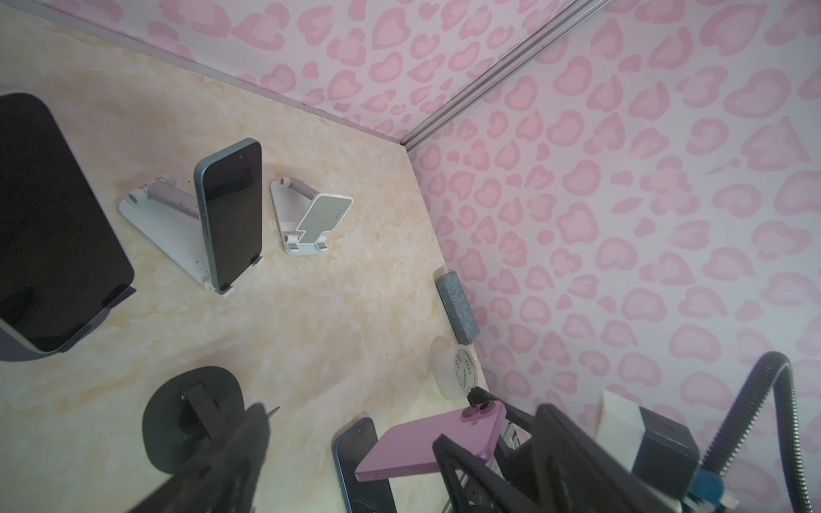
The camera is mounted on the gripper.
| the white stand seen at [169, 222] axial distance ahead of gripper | 22.9 centimeters |
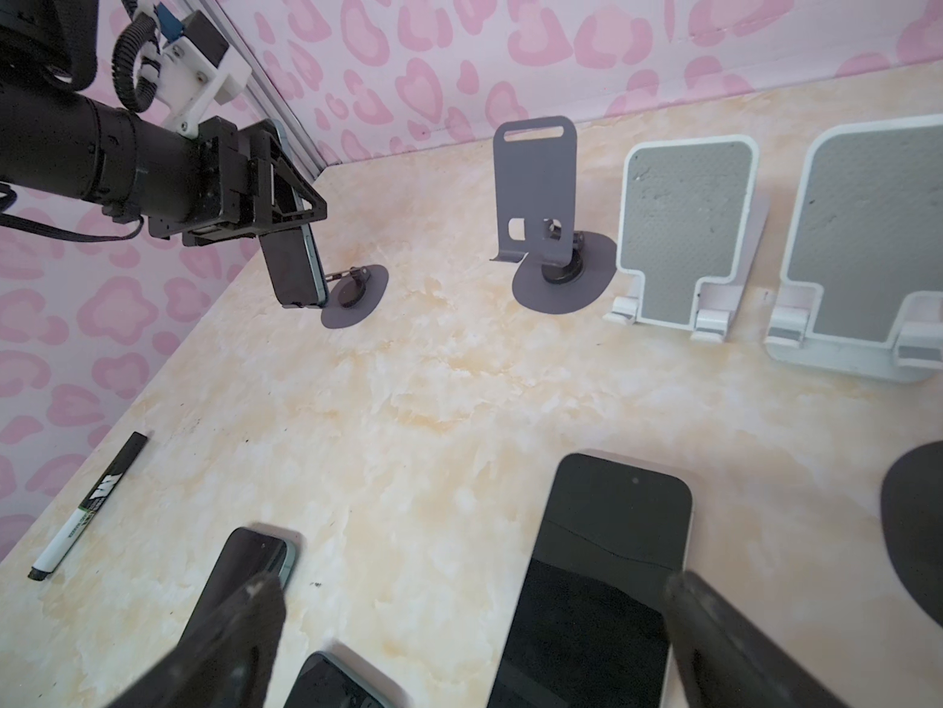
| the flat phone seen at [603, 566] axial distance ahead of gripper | 7.7 centimeters |
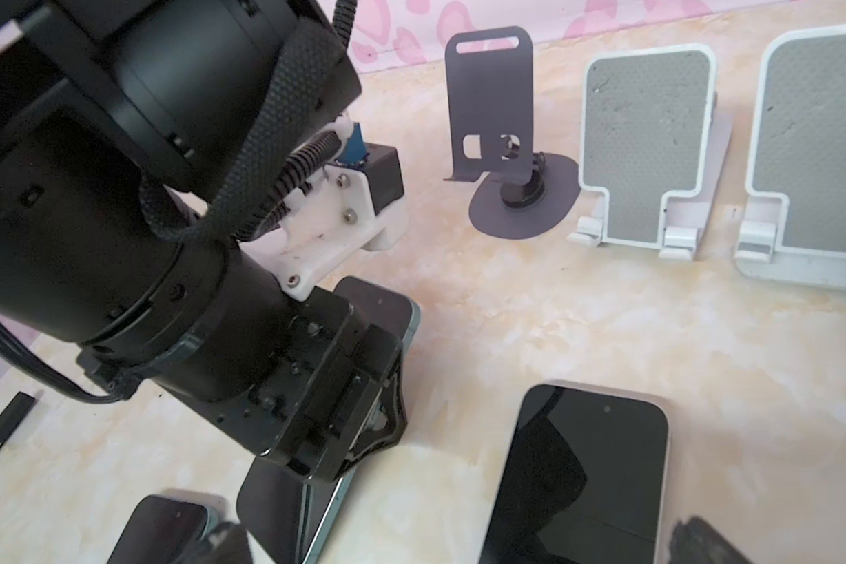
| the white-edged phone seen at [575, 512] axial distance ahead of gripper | 7.8 centimeters |
